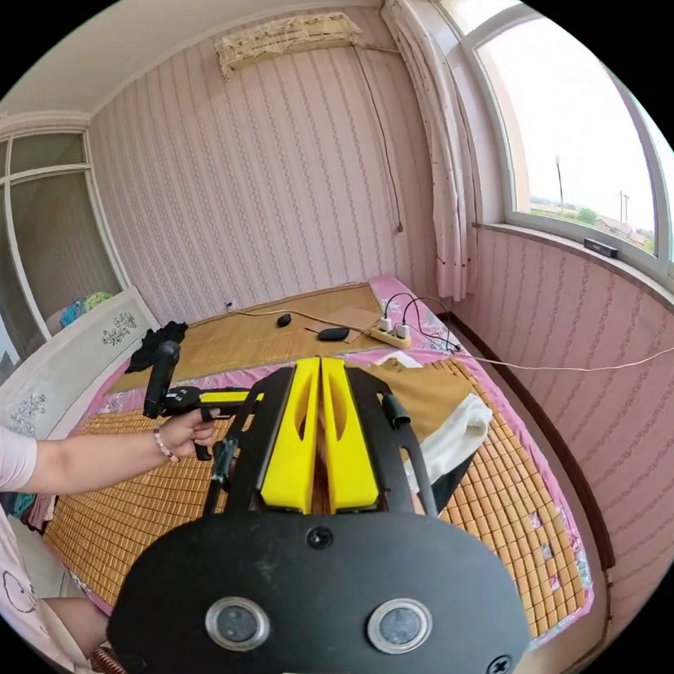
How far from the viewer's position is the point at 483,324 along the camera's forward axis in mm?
1436

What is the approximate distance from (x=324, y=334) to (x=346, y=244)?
33.61 inches

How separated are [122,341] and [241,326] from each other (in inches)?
39.40

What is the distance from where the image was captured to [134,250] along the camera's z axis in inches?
53.95

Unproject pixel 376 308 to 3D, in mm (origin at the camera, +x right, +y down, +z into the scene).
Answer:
(207, -149, 1177)

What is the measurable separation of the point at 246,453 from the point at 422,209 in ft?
5.867

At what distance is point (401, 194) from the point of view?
139.0 cm

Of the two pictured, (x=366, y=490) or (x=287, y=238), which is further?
(x=287, y=238)

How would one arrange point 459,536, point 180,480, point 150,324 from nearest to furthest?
1. point 459,536
2. point 180,480
3. point 150,324

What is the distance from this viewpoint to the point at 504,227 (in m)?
0.982

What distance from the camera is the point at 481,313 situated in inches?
56.38

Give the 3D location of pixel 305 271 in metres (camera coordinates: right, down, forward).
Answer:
(-0.226, -0.480, 1.614)

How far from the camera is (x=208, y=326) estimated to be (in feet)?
4.852

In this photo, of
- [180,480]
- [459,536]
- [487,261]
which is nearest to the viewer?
[459,536]

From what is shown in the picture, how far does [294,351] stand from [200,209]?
1.317 meters

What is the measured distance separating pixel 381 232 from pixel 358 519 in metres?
1.697

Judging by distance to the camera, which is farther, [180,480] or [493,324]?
[493,324]

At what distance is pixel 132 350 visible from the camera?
1299 mm

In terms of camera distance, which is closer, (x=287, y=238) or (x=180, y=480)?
(x=180, y=480)

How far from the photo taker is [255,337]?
3.818 ft

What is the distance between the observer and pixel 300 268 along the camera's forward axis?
5.260ft

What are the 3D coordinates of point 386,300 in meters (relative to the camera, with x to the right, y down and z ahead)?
(0.273, -0.203, 1.239)

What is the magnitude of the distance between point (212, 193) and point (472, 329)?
2.133 metres
